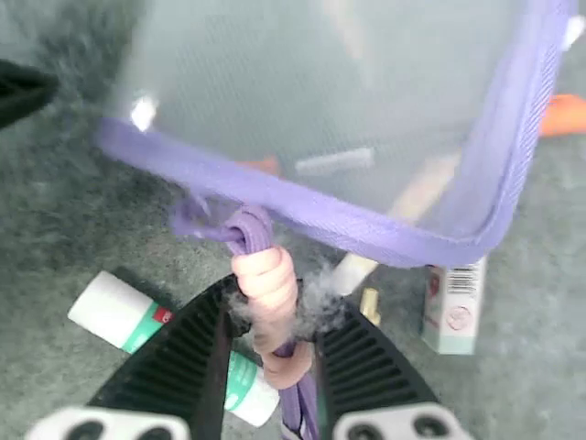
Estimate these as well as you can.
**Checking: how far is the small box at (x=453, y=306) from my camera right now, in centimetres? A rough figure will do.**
17 centimetres.

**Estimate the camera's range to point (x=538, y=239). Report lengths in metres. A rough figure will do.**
0.19 metres.

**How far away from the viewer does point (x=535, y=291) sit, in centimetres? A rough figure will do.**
19 centimetres.

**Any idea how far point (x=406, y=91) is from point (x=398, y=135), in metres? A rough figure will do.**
0.02 metres.

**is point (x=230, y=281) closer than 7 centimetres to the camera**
No.

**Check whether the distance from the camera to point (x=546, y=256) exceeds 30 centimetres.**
No.

